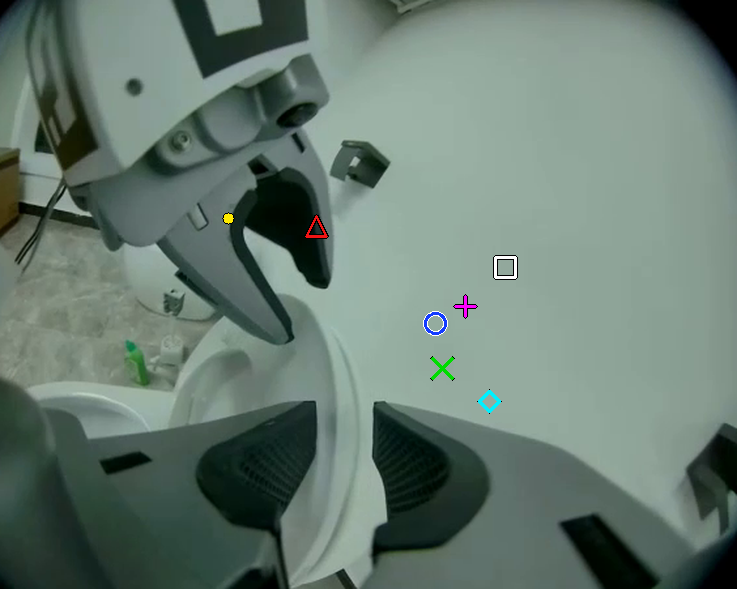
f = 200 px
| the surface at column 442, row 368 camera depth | 35.9 centimeters |
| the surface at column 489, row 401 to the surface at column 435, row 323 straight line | 17.8 centimeters |
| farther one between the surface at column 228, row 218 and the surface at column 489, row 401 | the surface at column 489, row 401 |
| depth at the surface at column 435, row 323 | 39.2 centimeters |
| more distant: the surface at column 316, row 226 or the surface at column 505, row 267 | the surface at column 505, row 267 |
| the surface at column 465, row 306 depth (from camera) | 36.1 centimeters |
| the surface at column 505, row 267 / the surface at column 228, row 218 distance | 40.2 centimeters |
